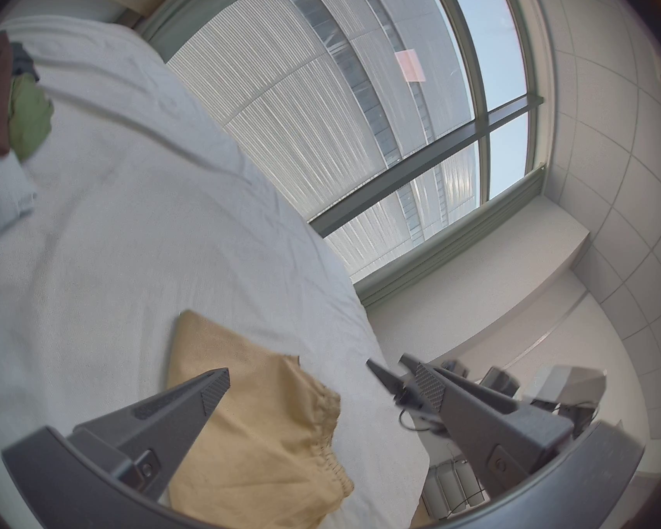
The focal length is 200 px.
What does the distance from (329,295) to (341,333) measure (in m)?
0.172

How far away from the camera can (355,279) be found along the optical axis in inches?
74.75

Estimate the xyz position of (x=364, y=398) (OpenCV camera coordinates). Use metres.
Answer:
(0.100, 0.372, 0.493)

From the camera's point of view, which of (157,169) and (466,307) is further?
(466,307)

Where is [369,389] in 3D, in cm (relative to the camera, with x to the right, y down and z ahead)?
(12.9, 39.3, 56.7)

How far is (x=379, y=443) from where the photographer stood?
0.401m

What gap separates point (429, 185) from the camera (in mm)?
1466

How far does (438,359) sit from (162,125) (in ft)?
7.424

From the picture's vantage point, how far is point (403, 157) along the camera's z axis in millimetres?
1344

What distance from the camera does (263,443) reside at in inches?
5.64

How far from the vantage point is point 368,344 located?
0.894 meters

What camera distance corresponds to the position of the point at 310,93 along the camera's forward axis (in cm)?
89.0

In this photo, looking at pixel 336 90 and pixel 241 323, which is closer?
pixel 241 323

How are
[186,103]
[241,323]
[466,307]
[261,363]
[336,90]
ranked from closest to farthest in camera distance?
1. [261,363]
2. [241,323]
3. [186,103]
4. [336,90]
5. [466,307]

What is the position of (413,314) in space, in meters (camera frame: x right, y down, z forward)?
(0.821, 0.479, 1.861)

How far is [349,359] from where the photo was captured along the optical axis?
56.8 centimetres

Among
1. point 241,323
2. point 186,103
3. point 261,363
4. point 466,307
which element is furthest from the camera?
point 466,307

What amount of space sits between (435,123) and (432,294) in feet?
4.950

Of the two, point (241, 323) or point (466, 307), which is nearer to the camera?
point (241, 323)

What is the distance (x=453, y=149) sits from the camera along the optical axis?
123.4 cm

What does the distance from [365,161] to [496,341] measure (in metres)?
2.425

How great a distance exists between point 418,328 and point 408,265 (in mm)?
616

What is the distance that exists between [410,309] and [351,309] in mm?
1178
